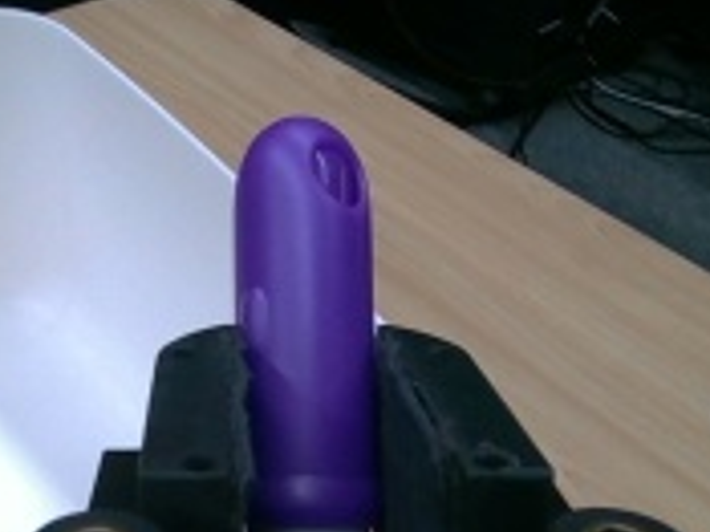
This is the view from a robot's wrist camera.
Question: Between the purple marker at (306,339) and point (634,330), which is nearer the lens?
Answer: The purple marker at (306,339)

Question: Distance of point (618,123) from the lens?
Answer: 199.6 cm

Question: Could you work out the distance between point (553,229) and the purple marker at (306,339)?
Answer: 45.4 cm

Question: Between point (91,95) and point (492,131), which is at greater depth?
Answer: Point (492,131)

